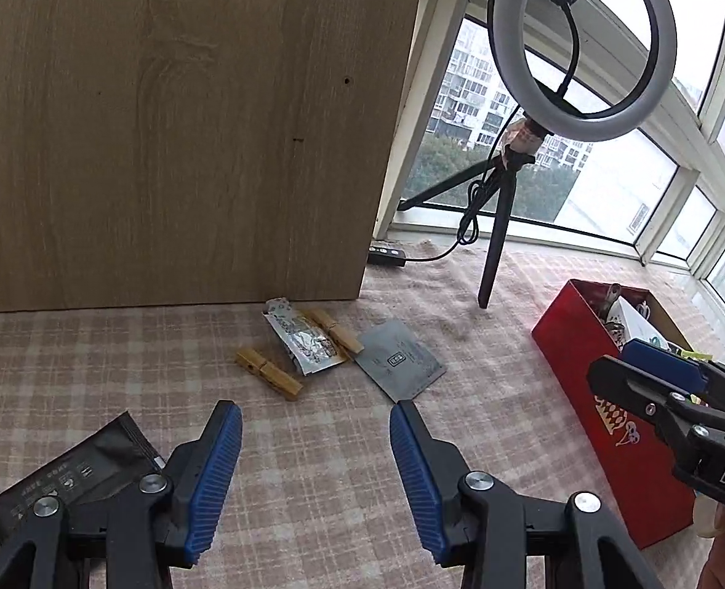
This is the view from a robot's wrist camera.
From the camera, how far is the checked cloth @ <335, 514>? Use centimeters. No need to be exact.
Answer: Somewhere near 22 cm.
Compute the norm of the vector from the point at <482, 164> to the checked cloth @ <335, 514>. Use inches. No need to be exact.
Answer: 15 in or so.
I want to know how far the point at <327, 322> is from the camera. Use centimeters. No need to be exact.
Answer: Roughly 33 cm.
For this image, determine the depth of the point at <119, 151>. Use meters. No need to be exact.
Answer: The point at <119, 151> sits about 0.22 m away.
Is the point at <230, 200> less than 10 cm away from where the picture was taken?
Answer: No.
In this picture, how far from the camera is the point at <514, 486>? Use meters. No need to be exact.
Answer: Close to 0.27 m.
